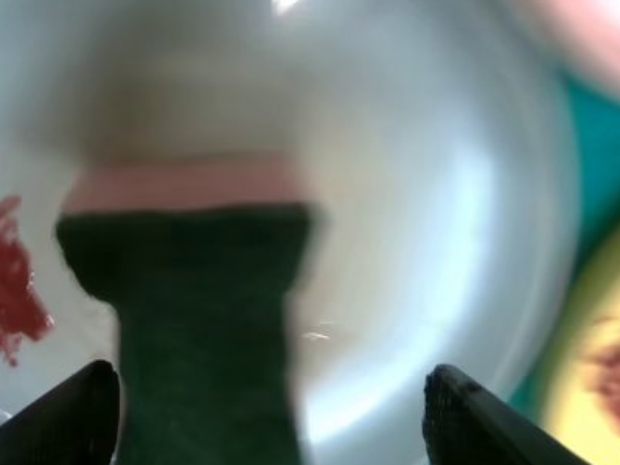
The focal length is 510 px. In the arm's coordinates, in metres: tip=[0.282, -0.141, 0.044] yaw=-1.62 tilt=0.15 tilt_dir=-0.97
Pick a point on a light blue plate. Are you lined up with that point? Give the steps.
Light blue plate: pixel (426, 209)
Spot straight below the gripper: (258, 338)
Gap right in the image ≈ 0.049 m
Gap up in the image ≈ 0.016 m
Image right, in the arm's axes = (cos(yaw), sin(yaw)) = (cos(-1.62), sin(-1.62)) = (-0.049, -0.999)
Image up, in the arm's axes = (-sin(yaw), cos(yaw)) = (0.999, -0.049)
Move = gap right × image right + gap up × image up = 0.049 × (-0.049, -0.999) + 0.016 × (0.999, -0.049) = (0.014, -0.050) m
Target = tip + move = (0.282, -0.141) + (0.014, -0.050) = (0.296, -0.191) m
Length of the move = √(0.014² + (-0.050)²) = 0.052 m
Lined up (within 0.02 m)? 0.052 ≥ 0.02, so no
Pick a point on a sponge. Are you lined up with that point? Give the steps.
Sponge: pixel (201, 335)
Spot straight below the gripper: (258, 338)
Gap right in the image ≈ -0.012 m
Gap up in the image ≈ 0.002 m
Image right, in the arm's axes = (cos(yaw), sin(yaw)) = (cos(-1.62), sin(-1.62)) = (-0.049, -0.999)
Image up, in the arm's axes = (-sin(yaw), cos(yaw)) = (0.999, -0.049)
Move = gap right × image right + gap up × image up = -0.012 × (-0.049, -0.999) + 0.002 × (0.999, -0.049) = (0.003, 0.012) m
Target = tip + move = (0.282, -0.141) + (0.003, 0.012) = (0.285, -0.129) m
Length of the move = √(0.003² + 0.012²) = 0.012 m
Lined up (within 0.02 m)? 0.012 < 0.02, so yes
